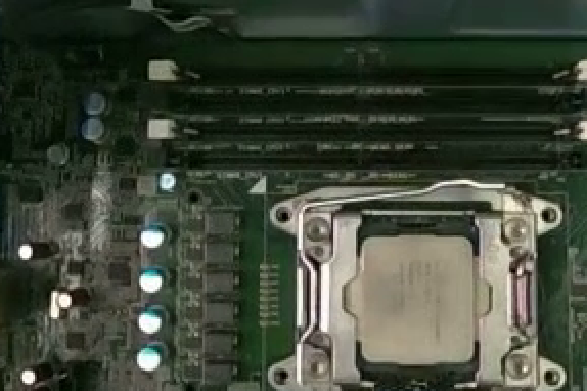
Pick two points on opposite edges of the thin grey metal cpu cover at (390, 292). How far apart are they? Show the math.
Physical size ≈ 8.2 cm
Opposite edges: (298, 291), (535, 294)
Size in pixels = sqrt((535 - 298)^2 + (294 - 291)^2) = 237 px
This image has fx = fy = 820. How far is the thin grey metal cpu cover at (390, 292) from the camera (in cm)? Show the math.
Distance = focal length * physical size / size in pixels = 820 * 8.2 / 237 = 28.4 cm
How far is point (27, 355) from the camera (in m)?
0.28
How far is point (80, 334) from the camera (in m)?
0.28
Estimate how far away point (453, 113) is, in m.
0.29
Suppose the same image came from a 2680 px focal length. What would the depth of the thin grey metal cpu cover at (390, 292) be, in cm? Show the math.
Distance = focal length * physical size / size in pixels = 2680 * 8.2 / 237 = 92.7 cm
